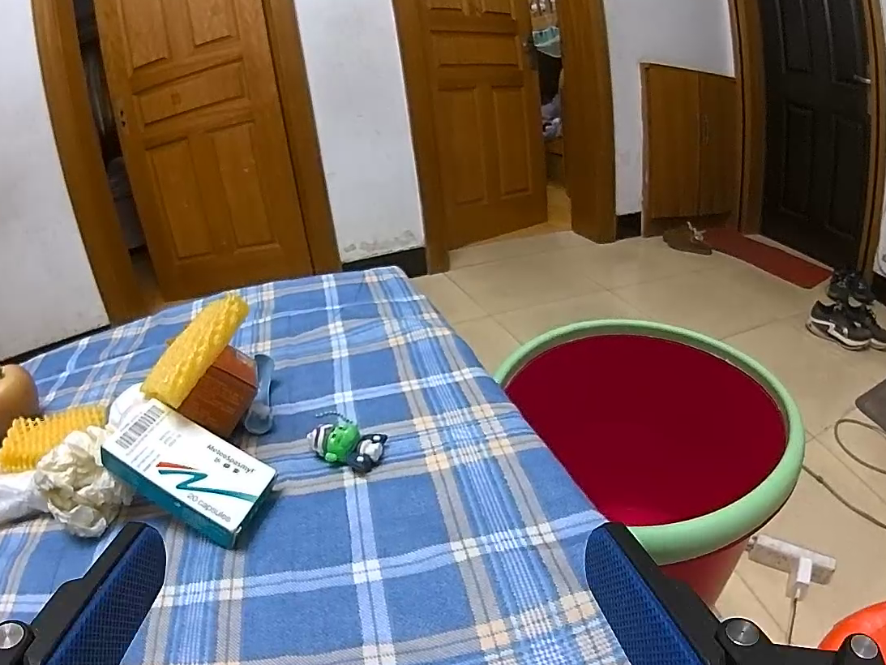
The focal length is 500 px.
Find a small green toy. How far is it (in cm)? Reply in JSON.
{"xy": [339, 443], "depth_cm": 28.6}
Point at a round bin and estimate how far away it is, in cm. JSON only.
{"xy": [681, 439], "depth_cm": 41.5}
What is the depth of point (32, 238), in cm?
156.7
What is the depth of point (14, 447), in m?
0.291
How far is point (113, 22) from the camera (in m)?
1.549
